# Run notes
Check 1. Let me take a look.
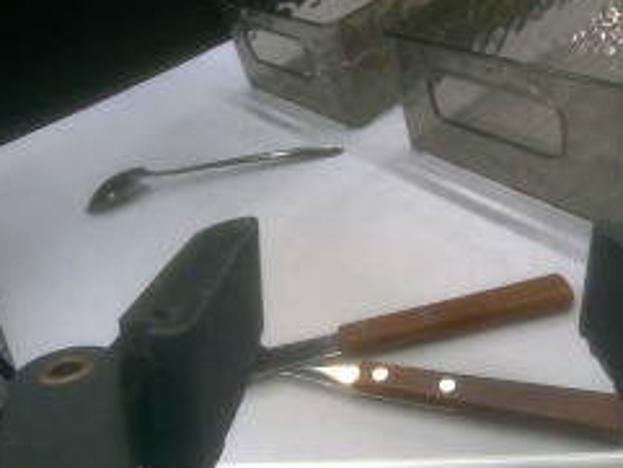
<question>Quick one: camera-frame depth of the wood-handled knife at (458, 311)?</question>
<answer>0.227 m</answer>
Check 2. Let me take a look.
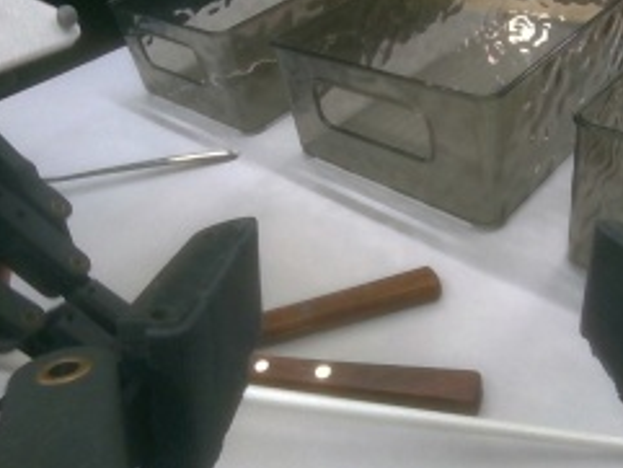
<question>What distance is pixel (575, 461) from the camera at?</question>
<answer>0.185 m</answer>
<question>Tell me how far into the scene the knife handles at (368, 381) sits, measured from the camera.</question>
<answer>0.217 m</answer>
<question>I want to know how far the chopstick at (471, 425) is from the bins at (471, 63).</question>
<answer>0.304 m</answer>
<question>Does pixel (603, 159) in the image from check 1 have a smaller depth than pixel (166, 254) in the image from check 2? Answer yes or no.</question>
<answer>Yes</answer>
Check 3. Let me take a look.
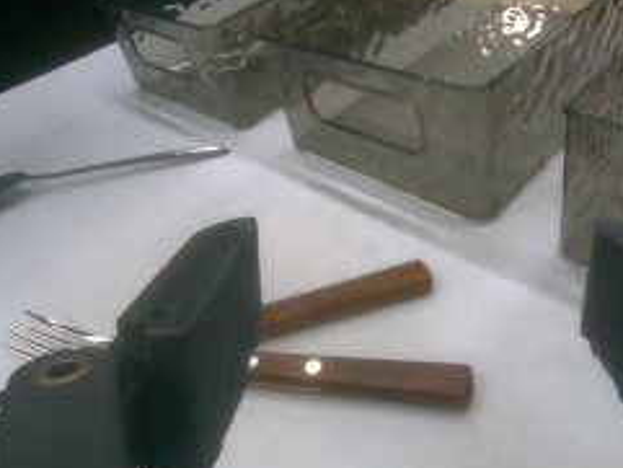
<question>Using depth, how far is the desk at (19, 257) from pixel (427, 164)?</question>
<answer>0.240 m</answer>
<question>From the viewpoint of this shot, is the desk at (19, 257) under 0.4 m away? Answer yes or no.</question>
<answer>Yes</answer>
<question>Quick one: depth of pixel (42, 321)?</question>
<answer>0.297 m</answer>
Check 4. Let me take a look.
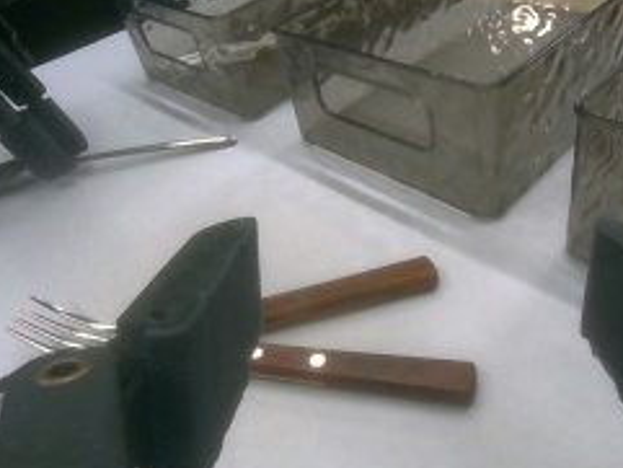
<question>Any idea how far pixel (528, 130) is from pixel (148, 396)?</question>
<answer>0.236 m</answer>
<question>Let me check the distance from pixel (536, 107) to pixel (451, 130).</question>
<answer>0.043 m</answer>
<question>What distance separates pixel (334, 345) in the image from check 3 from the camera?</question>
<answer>0.243 m</answer>
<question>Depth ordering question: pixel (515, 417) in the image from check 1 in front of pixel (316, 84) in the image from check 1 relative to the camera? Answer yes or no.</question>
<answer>Yes</answer>
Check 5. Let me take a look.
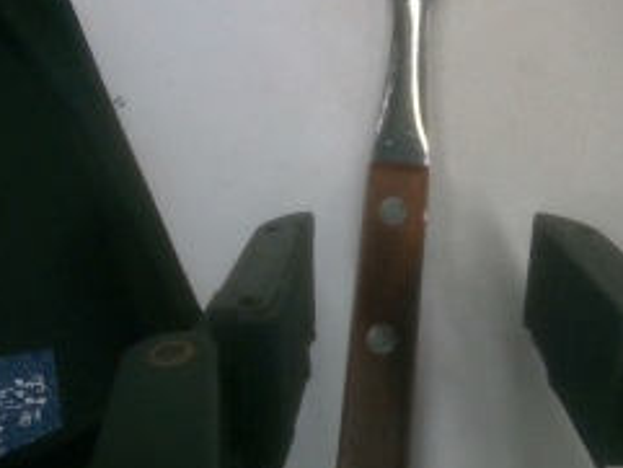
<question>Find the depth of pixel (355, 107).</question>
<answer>0.130 m</answer>
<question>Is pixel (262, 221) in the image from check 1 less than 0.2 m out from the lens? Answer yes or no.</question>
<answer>No</answer>
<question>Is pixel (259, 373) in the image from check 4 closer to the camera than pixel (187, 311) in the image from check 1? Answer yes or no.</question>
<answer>No</answer>
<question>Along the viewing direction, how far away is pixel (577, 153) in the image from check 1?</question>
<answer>0.237 m</answer>
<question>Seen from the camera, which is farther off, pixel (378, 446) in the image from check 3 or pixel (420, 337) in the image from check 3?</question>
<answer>Pixel (420, 337) in the image from check 3</answer>
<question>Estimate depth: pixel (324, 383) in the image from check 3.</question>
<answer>0.219 m</answer>
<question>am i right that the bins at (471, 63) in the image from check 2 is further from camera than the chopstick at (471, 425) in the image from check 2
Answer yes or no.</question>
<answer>Yes</answer>
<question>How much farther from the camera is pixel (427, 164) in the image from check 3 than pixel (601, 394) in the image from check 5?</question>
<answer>0.208 m</answer>
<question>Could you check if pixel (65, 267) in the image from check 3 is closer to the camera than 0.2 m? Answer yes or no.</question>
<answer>No</answer>
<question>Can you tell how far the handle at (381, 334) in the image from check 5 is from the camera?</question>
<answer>0.117 m</answer>
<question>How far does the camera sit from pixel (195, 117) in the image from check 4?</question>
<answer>0.421 m</answer>
